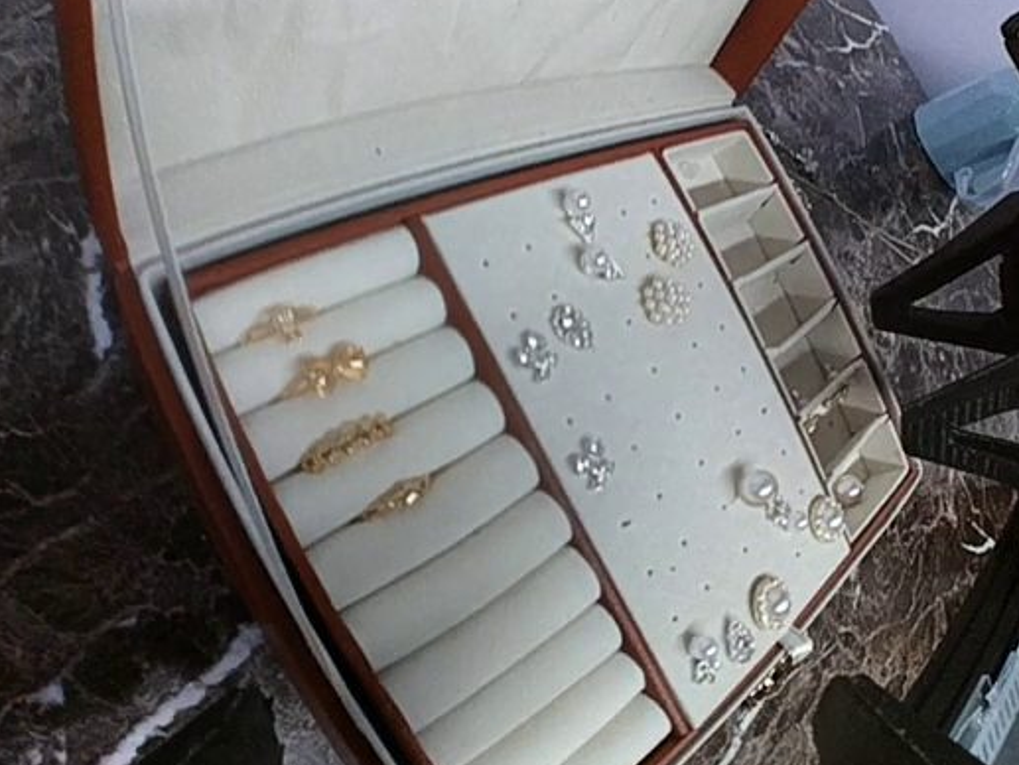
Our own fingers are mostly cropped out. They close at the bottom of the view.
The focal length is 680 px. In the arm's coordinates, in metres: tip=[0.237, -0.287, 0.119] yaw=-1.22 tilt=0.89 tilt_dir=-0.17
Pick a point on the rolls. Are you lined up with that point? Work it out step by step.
Rolls: pixel (493, 635)
Where the gripper would land if it went straight down: (437, 691)
Offset right in the picture ≈ 0.013 m
Offset up in the picture ≈ 0.011 m
Picture right, in the arm's axes = (cos(yaw), sin(yaw)) = (cos(-1.22), sin(-1.22)) = (0.344, -0.939)
Picture up, in the arm's axes = (-sin(yaw), cos(yaw)) = (0.939, 0.344)
Move = offset right × picture right + offset up × picture up = 0.013 × (0.344, -0.939) + 0.011 × (0.939, 0.344) = (0.015, -0.008) m
New position = tip + move = (0.237, -0.287) + (0.015, -0.008) = (0.252, -0.295) m
Distance to move = √(0.015² + (-0.008)²) = 0.017 m
Lined up (within 0.02 m)? 0.017 < 0.02, so yes
